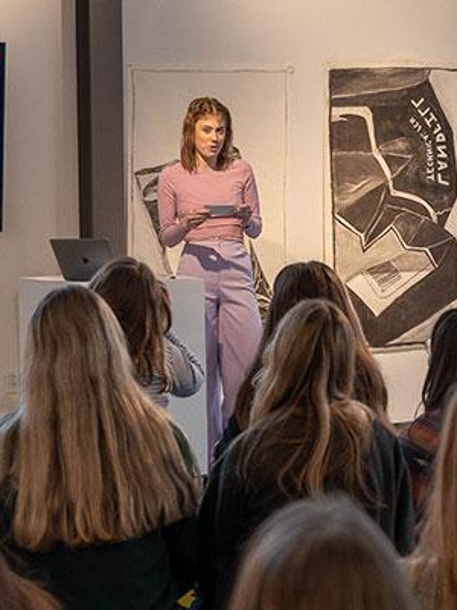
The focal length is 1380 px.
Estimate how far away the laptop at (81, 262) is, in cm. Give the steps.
Opposite edges: (53, 255), (113, 255)
Real size ~ 27.2 cm
Apparent size = 113 - 53 = 60 px
Distance from the camera = focal length * real size / apparent size = 1380 * 27.2 / 60 = 625.6 cm
